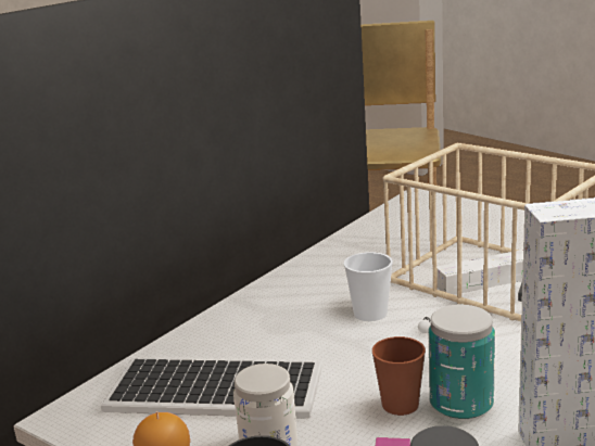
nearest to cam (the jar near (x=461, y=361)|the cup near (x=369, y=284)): the jar
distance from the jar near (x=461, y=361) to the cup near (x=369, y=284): 12 in
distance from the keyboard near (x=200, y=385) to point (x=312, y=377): 6 in
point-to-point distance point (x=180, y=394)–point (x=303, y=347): 9 in
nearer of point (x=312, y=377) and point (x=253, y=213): point (x=312, y=377)
